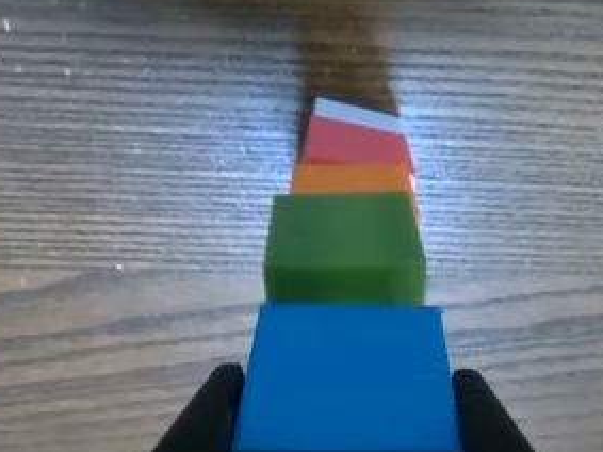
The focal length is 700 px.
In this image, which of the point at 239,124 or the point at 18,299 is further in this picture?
the point at 18,299

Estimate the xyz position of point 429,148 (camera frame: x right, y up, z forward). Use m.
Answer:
(0.039, 0.024, 0.209)

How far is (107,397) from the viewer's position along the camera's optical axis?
0.255m

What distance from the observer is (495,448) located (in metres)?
0.078

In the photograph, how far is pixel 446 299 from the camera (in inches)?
9.17

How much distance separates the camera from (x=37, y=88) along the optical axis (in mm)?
205

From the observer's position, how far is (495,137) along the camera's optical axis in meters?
0.207

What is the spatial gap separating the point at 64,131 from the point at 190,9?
53 mm

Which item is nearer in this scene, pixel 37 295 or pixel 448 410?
pixel 448 410

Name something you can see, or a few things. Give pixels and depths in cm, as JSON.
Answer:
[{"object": "blue cube", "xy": [346, 442], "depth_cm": 8.3}]

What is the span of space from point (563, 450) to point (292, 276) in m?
0.192

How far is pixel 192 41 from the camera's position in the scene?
19.7 cm

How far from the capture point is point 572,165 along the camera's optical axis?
210 mm

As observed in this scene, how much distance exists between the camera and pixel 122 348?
0.805 ft

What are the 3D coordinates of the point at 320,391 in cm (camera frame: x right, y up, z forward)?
(0.3, -2.1, 8.9)

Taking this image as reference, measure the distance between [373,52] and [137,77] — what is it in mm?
69

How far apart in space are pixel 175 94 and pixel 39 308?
89 mm

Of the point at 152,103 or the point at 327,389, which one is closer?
the point at 327,389
